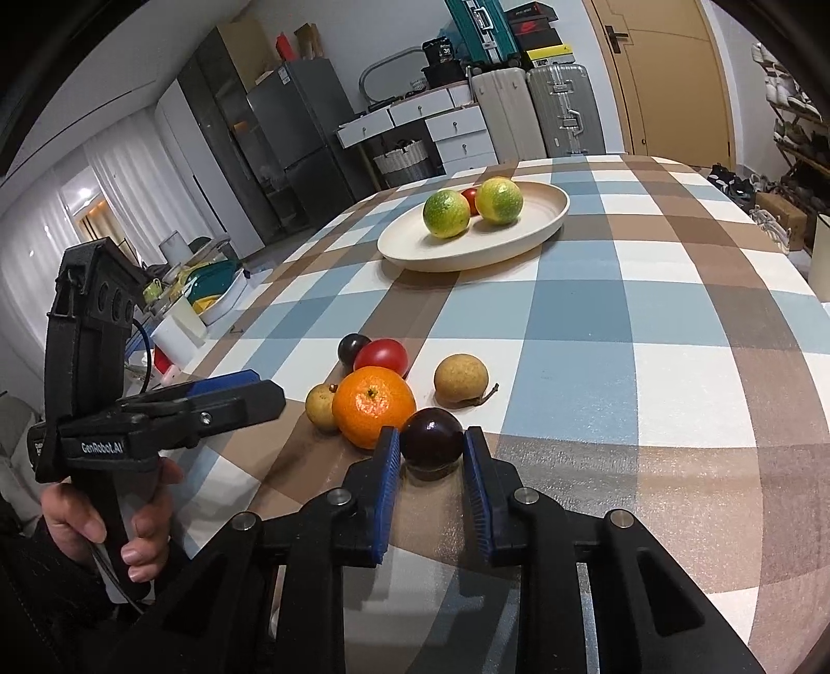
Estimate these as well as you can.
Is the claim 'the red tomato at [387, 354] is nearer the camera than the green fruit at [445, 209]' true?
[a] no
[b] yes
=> [b]
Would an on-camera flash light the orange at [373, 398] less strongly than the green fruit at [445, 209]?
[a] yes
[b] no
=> [b]
